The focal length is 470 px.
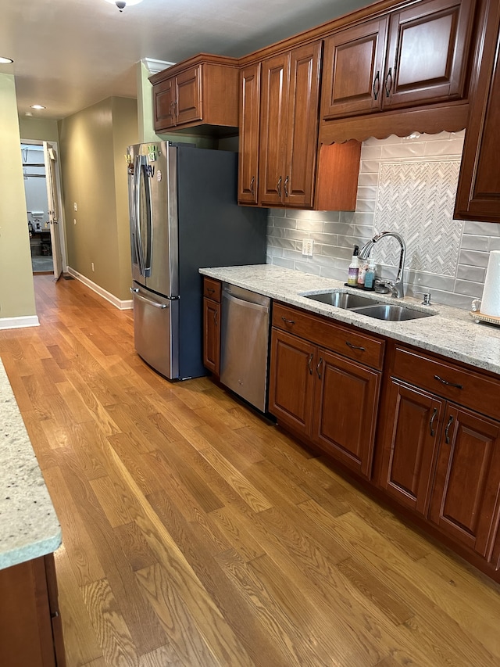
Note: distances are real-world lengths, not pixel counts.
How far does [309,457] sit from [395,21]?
7.42ft

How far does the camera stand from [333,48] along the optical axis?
8.32 ft

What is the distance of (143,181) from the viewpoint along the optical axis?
3.60 meters

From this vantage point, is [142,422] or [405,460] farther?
[142,422]

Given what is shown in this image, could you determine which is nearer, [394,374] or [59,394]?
[394,374]

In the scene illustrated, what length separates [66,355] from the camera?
4.33 m

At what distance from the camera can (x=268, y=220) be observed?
387 centimetres

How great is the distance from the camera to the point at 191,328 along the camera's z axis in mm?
3707

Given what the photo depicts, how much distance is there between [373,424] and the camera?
7.30 ft

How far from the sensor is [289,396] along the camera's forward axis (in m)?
2.82

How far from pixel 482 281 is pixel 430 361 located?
0.71m

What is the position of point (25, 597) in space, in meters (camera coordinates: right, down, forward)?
(-0.38, 0.44, 0.80)

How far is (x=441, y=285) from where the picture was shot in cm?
252

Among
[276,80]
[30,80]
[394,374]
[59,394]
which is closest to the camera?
[394,374]

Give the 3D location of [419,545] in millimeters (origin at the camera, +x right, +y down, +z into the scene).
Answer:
(745, 928, 2074)

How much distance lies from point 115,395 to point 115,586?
184cm

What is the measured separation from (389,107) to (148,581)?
235cm

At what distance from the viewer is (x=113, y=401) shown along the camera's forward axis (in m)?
3.41

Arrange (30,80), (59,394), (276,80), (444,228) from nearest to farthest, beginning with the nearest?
(444,228), (276,80), (59,394), (30,80)

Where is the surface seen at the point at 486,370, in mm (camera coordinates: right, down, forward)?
(846, 131, 1694)

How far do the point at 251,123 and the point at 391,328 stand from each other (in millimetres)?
1923

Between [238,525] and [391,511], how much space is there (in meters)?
0.75

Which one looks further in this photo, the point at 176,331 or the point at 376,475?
the point at 176,331
